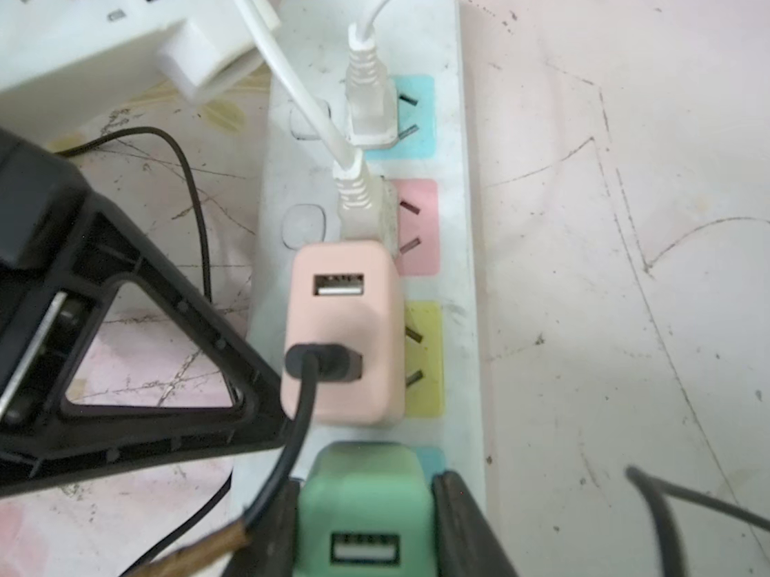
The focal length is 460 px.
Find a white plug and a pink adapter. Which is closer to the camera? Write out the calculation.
White plug: at (369, 85), depth ≈ 15.5 cm
Pink adapter: at (346, 289), depth ≈ 11.4 cm
Comparison: 11.4 < 15.5
Closer: pink adapter
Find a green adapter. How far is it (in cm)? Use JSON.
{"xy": [364, 565], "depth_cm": 8.0}
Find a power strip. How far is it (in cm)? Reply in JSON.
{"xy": [424, 163], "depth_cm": 17.2}
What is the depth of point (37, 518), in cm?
17.4
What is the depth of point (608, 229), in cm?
19.1
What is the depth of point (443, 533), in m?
0.08
